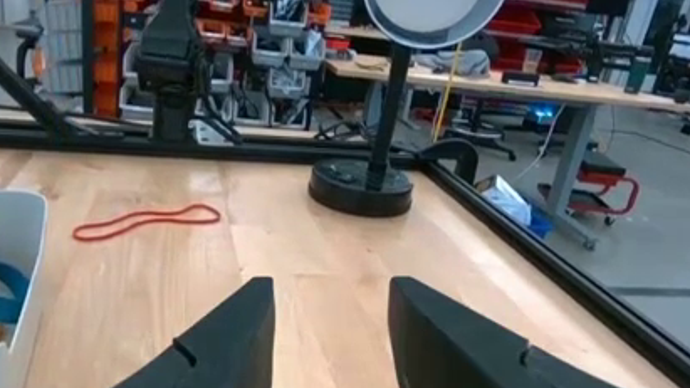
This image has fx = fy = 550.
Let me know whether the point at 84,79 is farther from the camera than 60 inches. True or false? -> true
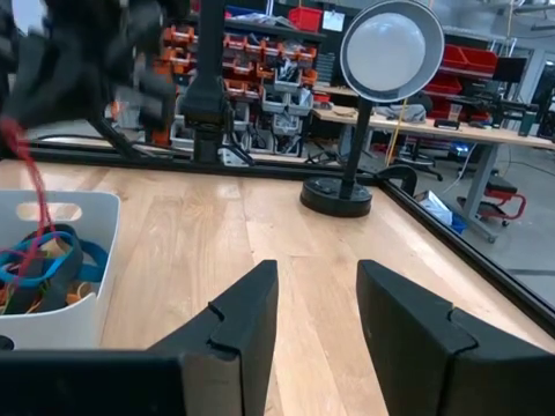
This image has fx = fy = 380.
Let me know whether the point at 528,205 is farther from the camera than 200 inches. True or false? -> false
